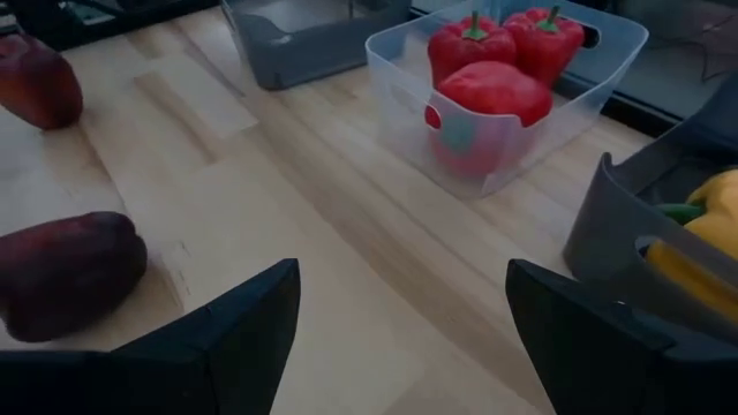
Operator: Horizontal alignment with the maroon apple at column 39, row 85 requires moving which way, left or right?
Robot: left
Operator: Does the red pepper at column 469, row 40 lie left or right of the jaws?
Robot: right
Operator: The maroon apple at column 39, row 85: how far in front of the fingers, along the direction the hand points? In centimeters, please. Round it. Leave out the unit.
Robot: 24
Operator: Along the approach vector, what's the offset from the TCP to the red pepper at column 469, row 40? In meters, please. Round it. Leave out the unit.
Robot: 0.24
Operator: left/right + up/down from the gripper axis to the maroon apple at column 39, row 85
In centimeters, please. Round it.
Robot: left 30; up 4
